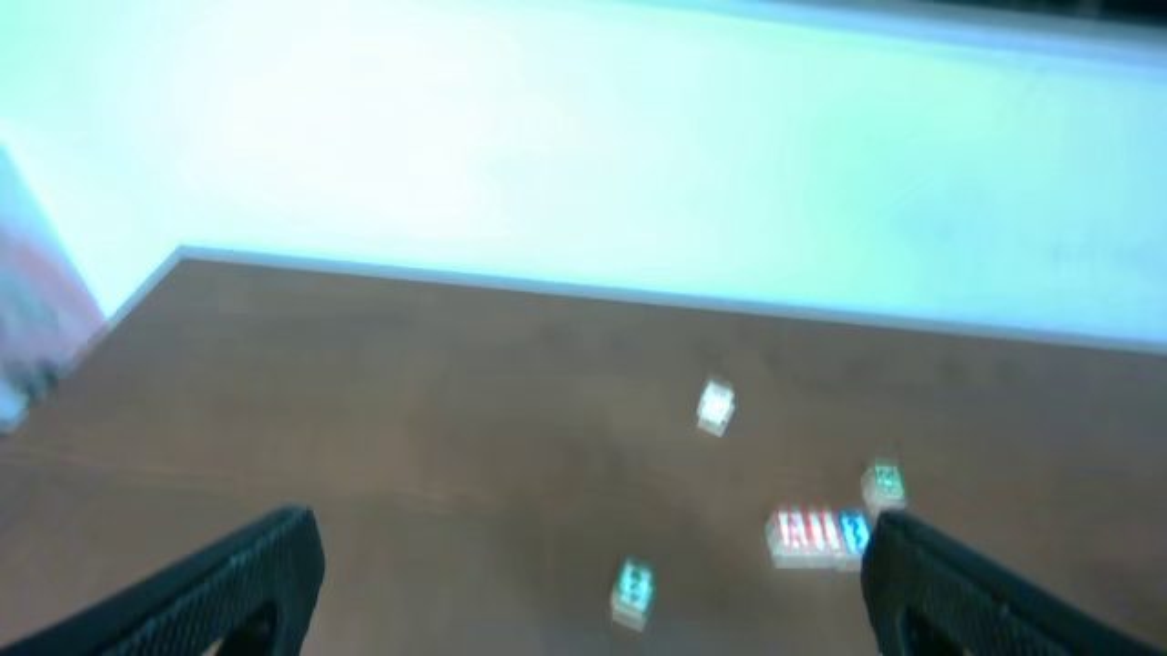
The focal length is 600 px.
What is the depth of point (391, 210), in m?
0.793
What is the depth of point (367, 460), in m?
0.604
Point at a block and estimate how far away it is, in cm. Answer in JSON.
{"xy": [633, 591], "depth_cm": 49.8}
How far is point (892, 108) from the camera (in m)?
0.672
